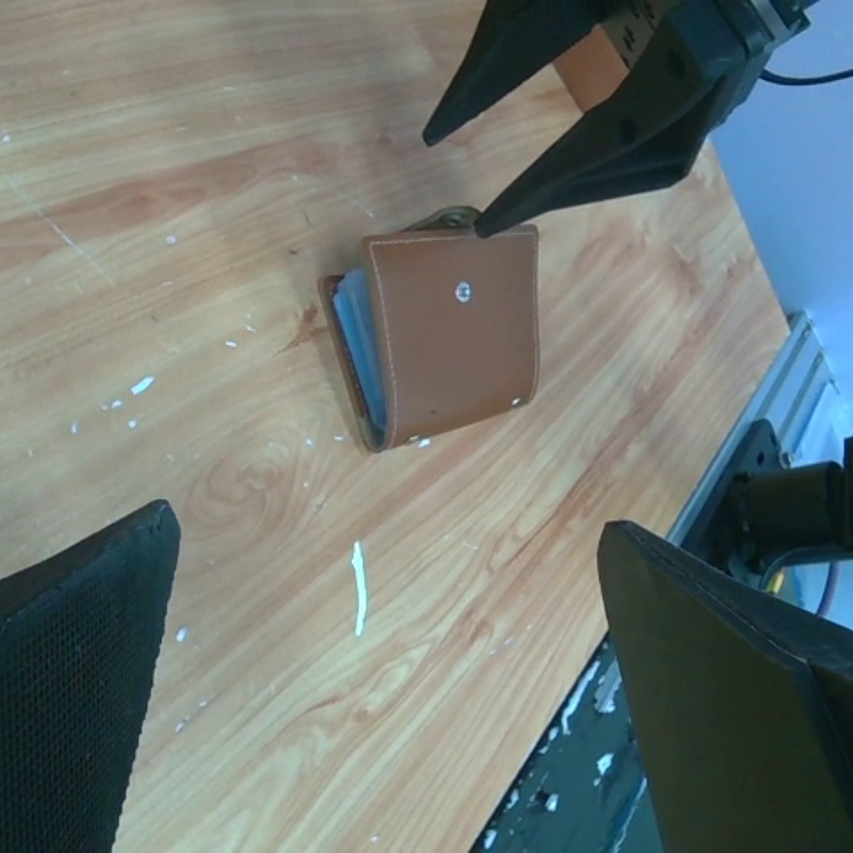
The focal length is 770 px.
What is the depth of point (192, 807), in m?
0.225
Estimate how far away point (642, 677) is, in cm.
12.3
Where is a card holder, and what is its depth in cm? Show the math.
Location: (432, 318)
Endpoints: (416, 224), (475, 421)
Apparent size = √((475 − 416)² + (421 − 224)²) = 206 px
True size ≈ 8.7 cm
Depth = focal length × true size / apparent size = 770 × 8.7 / 206 = 32.5 cm
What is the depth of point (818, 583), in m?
0.585
